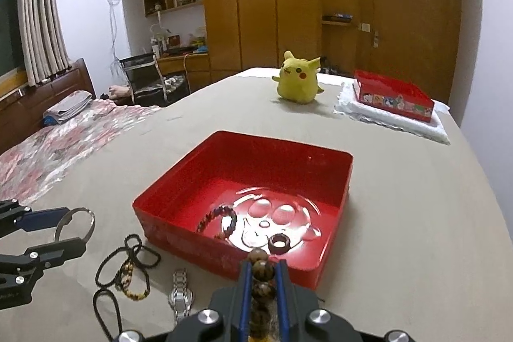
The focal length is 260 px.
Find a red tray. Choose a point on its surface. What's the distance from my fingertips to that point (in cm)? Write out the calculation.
Where the fingertips would meet: pixel (266, 277), depth ≈ 12.9 cm
Red tray: pixel (282, 186), depth ≈ 42.7 cm
Forward = object depth − fingertip depth = 42.7 − 12.9 = 29.8 cm
Right of the fingertips ≈ 3.0 cm
Down from the fingertips ≈ -7.0 cm
Total distance = √(forward² + right² + down²) = √(29.8² + 3.0² + (-7.0)²) = 30.8 cm
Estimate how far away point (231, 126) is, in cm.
61.7
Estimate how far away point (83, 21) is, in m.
1.684
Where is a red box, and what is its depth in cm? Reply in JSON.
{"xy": [393, 95], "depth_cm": 62.8}
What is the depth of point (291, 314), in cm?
8.3
